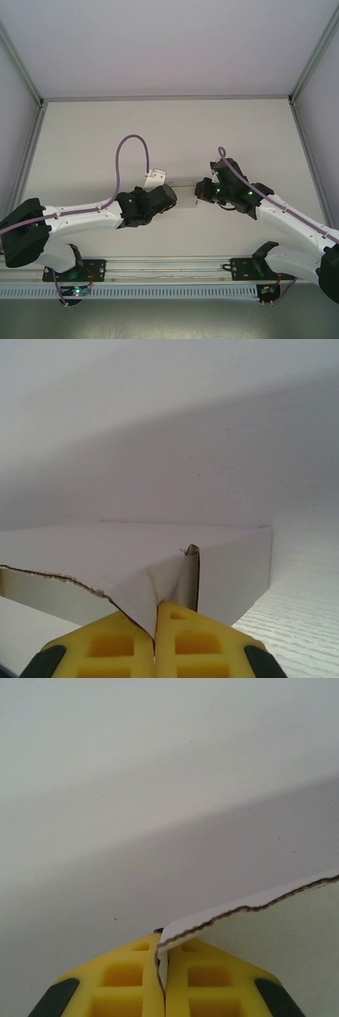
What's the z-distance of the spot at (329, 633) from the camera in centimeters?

Approx. 15.9 cm.

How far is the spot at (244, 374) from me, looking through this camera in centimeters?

Approx. 18.0 cm.

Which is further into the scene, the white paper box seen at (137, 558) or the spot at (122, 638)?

The white paper box seen at (137, 558).

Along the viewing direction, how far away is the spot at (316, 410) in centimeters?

Approx. 15.8 cm.

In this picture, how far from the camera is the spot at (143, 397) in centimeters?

Approx. 22.5 cm.

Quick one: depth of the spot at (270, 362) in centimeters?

Approx. 17.1 cm.

